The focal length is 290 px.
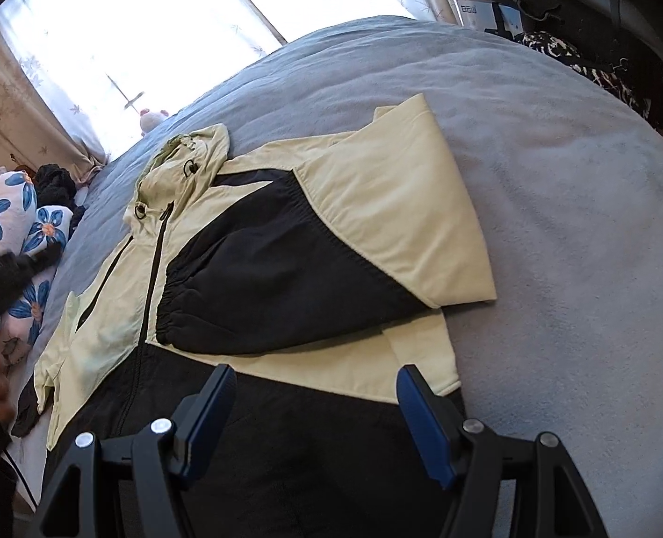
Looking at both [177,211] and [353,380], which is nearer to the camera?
[353,380]

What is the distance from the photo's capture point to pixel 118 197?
2.066ft

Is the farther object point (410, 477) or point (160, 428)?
point (410, 477)

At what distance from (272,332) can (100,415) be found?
22.7 centimetres

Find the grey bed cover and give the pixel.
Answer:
[572,205]

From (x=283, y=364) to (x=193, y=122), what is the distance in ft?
2.494

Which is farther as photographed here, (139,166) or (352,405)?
(139,166)

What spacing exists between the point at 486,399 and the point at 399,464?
0.190 feet

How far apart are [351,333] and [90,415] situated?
31.3cm

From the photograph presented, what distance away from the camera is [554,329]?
0.128 meters

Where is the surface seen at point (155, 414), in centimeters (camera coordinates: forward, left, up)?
(18.2, 14.4, -11.7)

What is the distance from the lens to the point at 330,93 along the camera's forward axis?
43.4 cm

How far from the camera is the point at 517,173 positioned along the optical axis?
0.206 metres

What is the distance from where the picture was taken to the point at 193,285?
9.74 inches

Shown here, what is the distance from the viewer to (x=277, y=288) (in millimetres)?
205

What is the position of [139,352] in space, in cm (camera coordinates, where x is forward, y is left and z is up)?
(25.0, 20.7, -8.6)

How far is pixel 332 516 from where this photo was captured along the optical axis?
10.3 cm

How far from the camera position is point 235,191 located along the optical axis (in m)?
0.347
